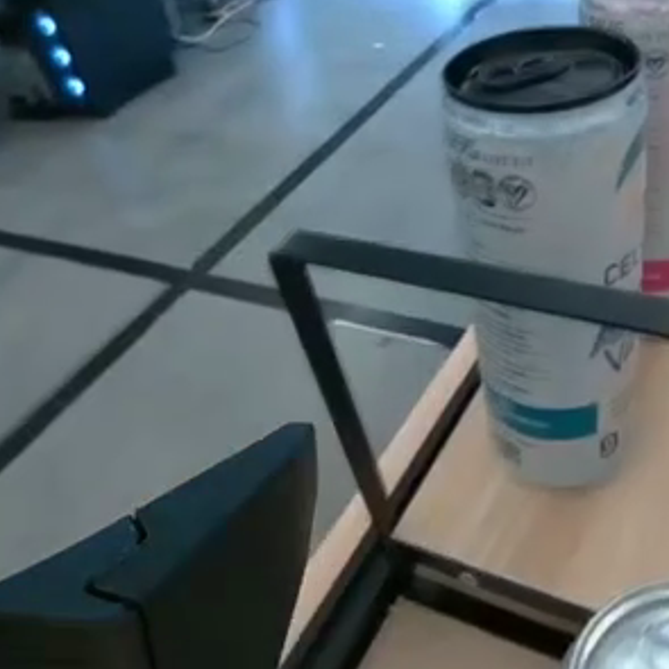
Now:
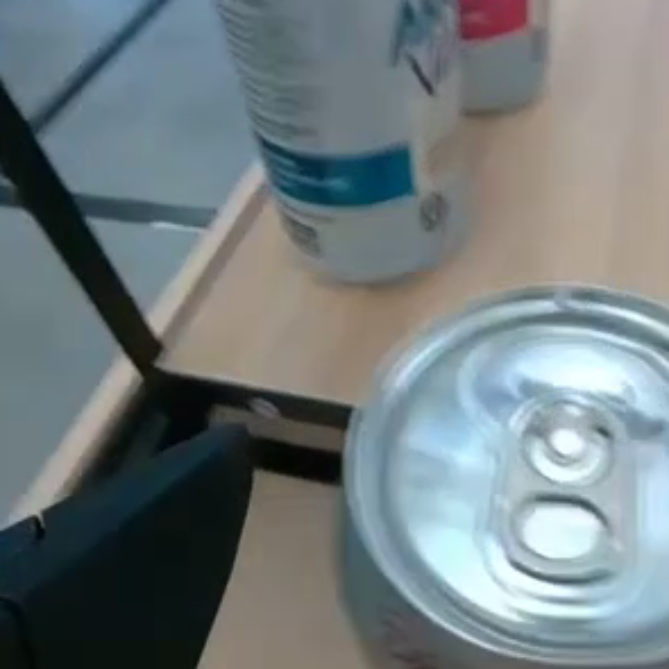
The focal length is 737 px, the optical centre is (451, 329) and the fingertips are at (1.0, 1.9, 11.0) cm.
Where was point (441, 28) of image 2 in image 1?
[629, 329]
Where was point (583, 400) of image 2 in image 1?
out of view
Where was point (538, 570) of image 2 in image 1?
out of view
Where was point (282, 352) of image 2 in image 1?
[484, 534]
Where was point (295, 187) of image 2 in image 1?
[509, 418]
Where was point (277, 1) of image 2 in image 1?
[514, 311]
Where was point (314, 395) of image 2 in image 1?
[507, 576]
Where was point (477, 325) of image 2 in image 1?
[647, 599]
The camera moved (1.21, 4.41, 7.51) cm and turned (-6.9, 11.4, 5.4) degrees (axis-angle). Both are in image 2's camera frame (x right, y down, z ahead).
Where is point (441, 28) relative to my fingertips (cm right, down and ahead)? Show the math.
In image 1: (629, 329)
Lens distortion: small
With the camera's turn undone = (629, 329) rotated by (6.9, -11.4, -5.4) degrees = (475, 231)
Shift in y = 231 - 28 = 203 px
Pixels from centre = 231 - 329 = -98 px
Depth = (focal length * move down - pixels from centre * move ahead) / shift = (737 * 4.41 - (-98) * 7.51) / 203 = (3250.17 - (-735.98)) / 203 = 3986.15 / 203 = 19.6 cm
Right of the camera = (x - centre x) * depth / focal length = (441 - 451) * 19.6 / 737 = -0.3 cm
Down from the camera = (y - centre y) * depth / focal length = (28 - 329) * 19.6 / 737 = -8.0 cm
Offset = (right, down, depth) - fingertips = (-0.3, -8.0, 19.6) - (1.0, 1.9, 11.0) = (-1.3, -9.9, 8.6) cm
Is that point where the fingertips would close? no
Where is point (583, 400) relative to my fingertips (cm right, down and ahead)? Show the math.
In image 1: out of view, so can't triangulate
Estimated depth: about 10.7 cm
Right of the camera = (x - centre x) * depth / focal length = (583 - 451) * 10.7 / 737 = 1.9 cm
Down from the camera = (y - centre y) * depth / focal length = (400 - 329) * 10.7 / 737 = 1.0 cm
Offset = (right, down, depth) - fingertips = (1.9, 1.0, 10.7) - (1.0, 1.9, 11.0) = (0.9, -0.9, -0.3) cm
Is that point where the fingertips would close? yes
